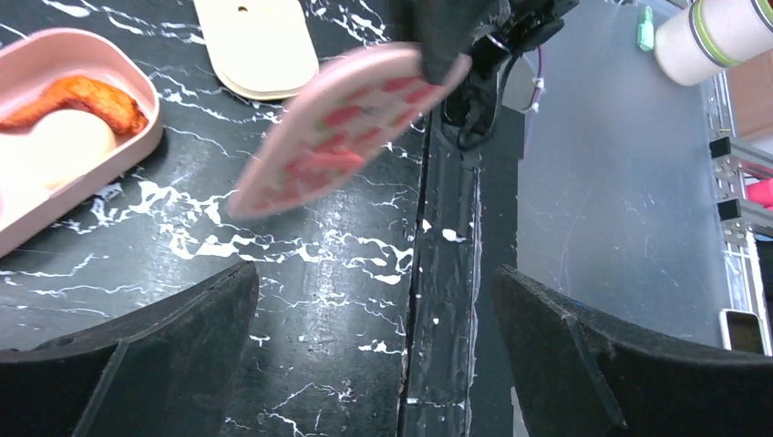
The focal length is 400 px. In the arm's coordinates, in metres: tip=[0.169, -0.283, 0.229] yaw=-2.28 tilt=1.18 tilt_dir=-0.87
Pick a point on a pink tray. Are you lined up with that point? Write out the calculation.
Pink tray: pixel (63, 52)
Spot straight below the gripper: (285, 304)
Error right in the image ≈ -0.184 m
Error up in the image ≈ 0.181 m
Image right, in the arm's axes = (cos(yaw), sin(yaw)) = (cos(-2.28), sin(-2.28)) = (-0.651, -0.759)
Image up, in the arm's axes = (-sin(yaw), cos(yaw)) = (0.759, -0.651)
Move = error right × image right + error up × image up = -0.184 × (-0.651, -0.759) + 0.181 × (0.759, -0.651) = (0.257, 0.022) m
Goal = tip + move = (0.169, -0.283) + (0.257, 0.022) = (0.426, -0.261) m
Length of the move = √(0.257² + 0.022²) = 0.258 m
Lined up (within 0.02 m)? 0.258 ≥ 0.02, so no
